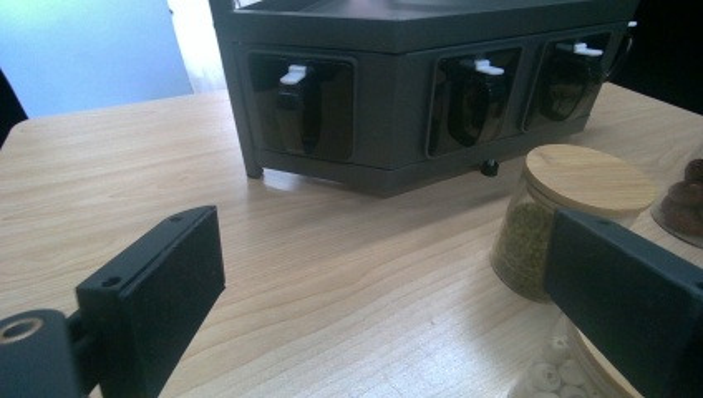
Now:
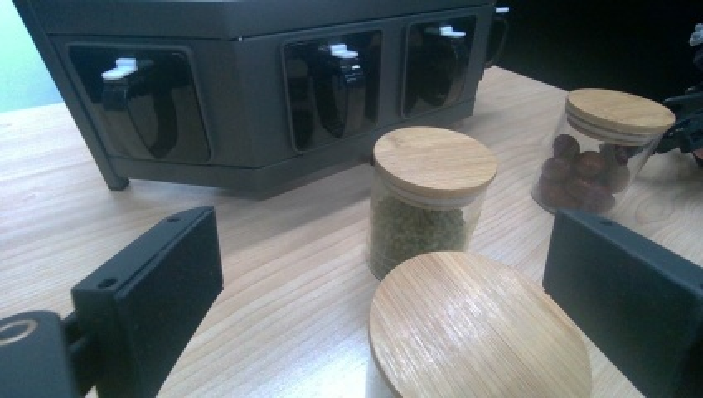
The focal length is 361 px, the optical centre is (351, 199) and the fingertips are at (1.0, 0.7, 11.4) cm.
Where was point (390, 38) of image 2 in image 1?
[527, 55]
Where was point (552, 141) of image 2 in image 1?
[683, 164]
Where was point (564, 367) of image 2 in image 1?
out of view
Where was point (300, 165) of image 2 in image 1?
[426, 169]
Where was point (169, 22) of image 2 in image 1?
[343, 36]
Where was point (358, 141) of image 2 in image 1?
[480, 151]
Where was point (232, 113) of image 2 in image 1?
[380, 118]
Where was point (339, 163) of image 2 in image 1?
[456, 169]
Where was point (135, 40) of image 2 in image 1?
[308, 50]
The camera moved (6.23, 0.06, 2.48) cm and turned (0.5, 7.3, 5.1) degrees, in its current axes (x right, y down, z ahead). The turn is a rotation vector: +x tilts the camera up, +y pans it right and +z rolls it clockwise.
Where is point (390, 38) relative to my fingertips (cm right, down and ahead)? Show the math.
Same point in image 1: (527, 55)
Lens distortion: small
Corrected for the turn = (527, 55) rotated by (-0.5, -7.3, -5.1) degrees = (460, 53)
Shift in x = 460 - 390 = 70 px
Pixels from centre = 460 - 351 = 109 px
Depth = (focal length * move right - pixels from centre * move ahead) / shift = (361 * 6.23 - 109 * 2.48) / 70 = (2249.03 - 270.32) / 70 = 1978.71 / 70 = 28.3 cm
Right of the camera = (x - centre x) * depth / focal length = (390 - 351) * 28.3 / 361 = 3.1 cm
Down from the camera = (y - centre y) * depth / focal length = (38 - 199) * 28.3 / 361 = -12.6 cm
Offset = (right, down, depth) - fingertips = (3.1, -12.6, 28.3) - (1.0, 0.7, 11.4) = (2.1, -13.3, 16.9) cm
Between the fingers? no
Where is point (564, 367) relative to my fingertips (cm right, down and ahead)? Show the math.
Same point in image 1: out of view, so can't triangulate
Depth: about 10.5 cm
Right of the camera: about 6.3 cm
Down from the camera: about 5.0 cm
Offset = (right, down, depth) - fingertips = (6.3, 5.0, 10.5) - (1.0, 0.7, 11.4) = (5.3, 4.3, -0.9) cm
Between the fingers? no
